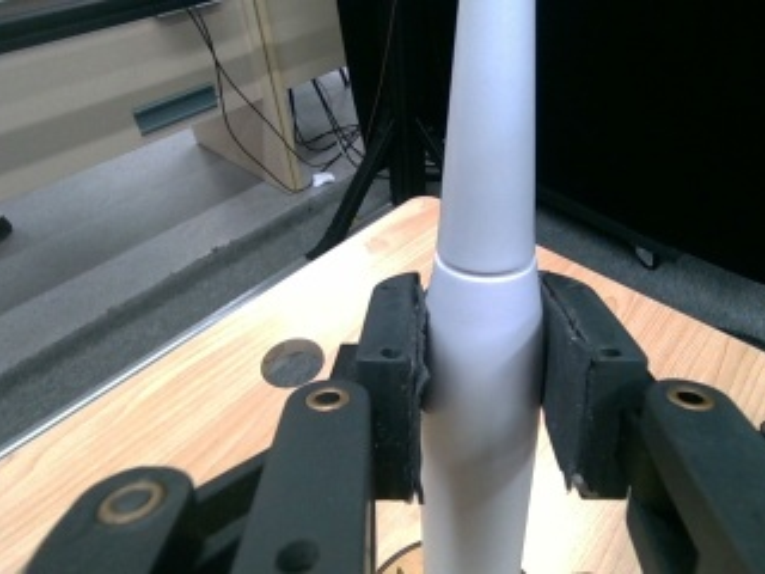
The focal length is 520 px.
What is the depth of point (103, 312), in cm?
131.9
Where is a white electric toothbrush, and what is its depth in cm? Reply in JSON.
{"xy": [484, 300], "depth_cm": 8.8}
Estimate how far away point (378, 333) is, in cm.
8.3
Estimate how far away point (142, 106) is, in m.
1.232
